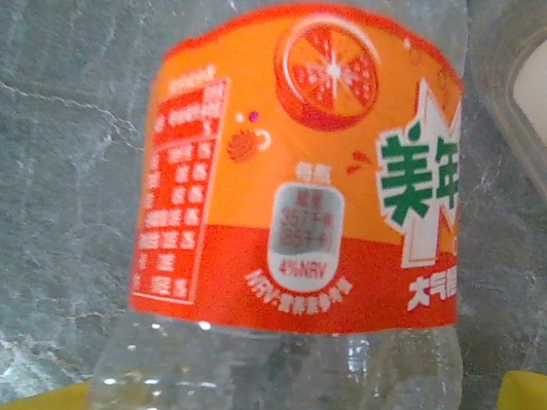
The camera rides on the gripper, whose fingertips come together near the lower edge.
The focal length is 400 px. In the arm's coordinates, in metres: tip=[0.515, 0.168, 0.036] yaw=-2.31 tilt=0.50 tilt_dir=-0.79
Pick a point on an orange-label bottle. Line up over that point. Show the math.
Orange-label bottle: at (298, 211)
Spot straight below the gripper: (325, 374)
Error right in the image ≈ -0.004 m
Error up in the image ≈ 0.037 m
Image right, in the arm's axes = (cos(yaw), sin(yaw)) = (cos(-2.31), sin(-2.31)) = (-0.674, -0.739)
Image up, in the arm's axes = (-sin(yaw), cos(yaw)) = (0.739, -0.674)
Move = error right × image right + error up × image up = -0.004 × (-0.674, -0.739) + 0.037 × (0.739, -0.674) = (0.030, -0.022) m
Goal = tip + move = (0.515, 0.168) + (0.030, -0.022) = (0.545, 0.146) m
Distance to move = √(0.030² + (-0.022)²) = 0.037 m
Lined up before moving (within 0.02 m)? 0.037 ≥ 0.02, so no
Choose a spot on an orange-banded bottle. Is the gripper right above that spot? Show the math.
Orange-banded bottle: at (283, 352)
Spot straight below the gripper: (325, 374)
Error right in the image ≈ -0.007 m
Error up in the image ≈ 0.018 m
Image right, in the arm's axes = (cos(yaw), sin(yaw)) = (cos(-2.31), sin(-2.31)) = (-0.674, -0.739)
Image up, in the arm's axes = (-sin(yaw), cos(yaw)) = (0.739, -0.674)
Move = error right × image right + error up × image up = -0.007 × (-0.674, -0.739) + 0.018 × (0.739, -0.674) = (0.018, -0.007) m
Goal = tip + move = (0.515, 0.168) + (0.018, -0.007) = (0.533, 0.161) m
Distance to move = √(0.018² + (-0.007)²) = 0.019 m
Lined up (within 0.02 m)? 0.019 < 0.02, so yes
